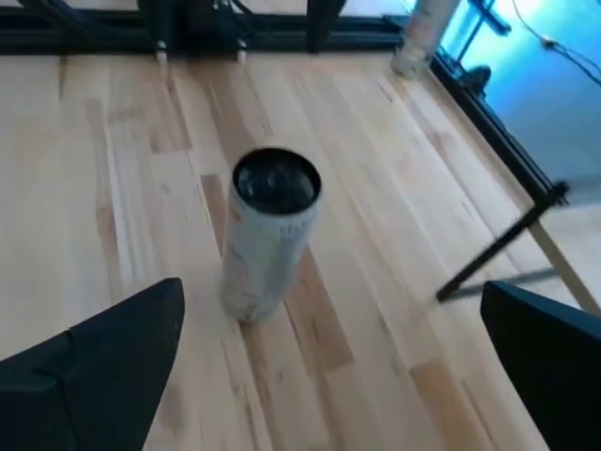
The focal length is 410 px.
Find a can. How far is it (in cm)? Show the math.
Pixel: (263, 238)
Edge pixels: (225, 229), (306, 241)
Size in the image = √((306 - 225)² + (241 - 229)²) = 82 px
Actual size ≈ 5.3 cm
Distance = focal length · actual size / size in the image = 410 · 5.3 / 82 = 26.5 cm
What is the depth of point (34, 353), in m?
0.07
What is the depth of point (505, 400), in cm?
36.0
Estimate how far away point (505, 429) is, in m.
0.34
